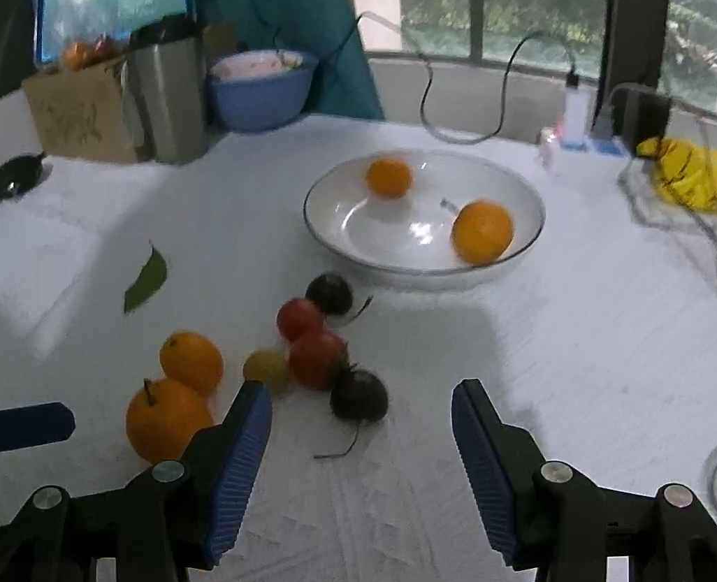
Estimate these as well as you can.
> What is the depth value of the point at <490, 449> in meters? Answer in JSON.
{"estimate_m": 0.089}
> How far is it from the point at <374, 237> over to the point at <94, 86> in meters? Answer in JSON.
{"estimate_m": 0.384}
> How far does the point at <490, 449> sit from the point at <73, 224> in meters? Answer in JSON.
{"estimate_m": 0.436}
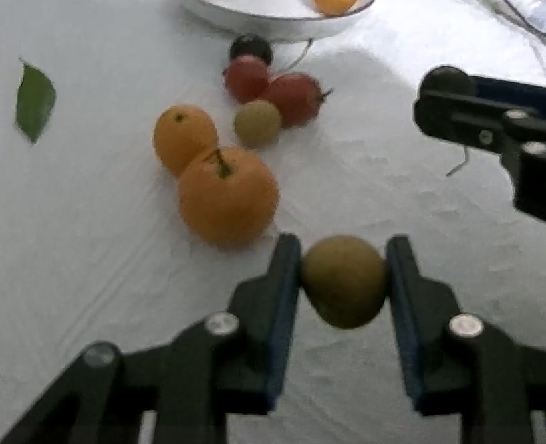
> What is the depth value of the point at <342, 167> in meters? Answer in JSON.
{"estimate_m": 0.219}
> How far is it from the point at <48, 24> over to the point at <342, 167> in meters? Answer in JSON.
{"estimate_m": 0.253}
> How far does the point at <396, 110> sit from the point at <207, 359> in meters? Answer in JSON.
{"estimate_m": 0.220}
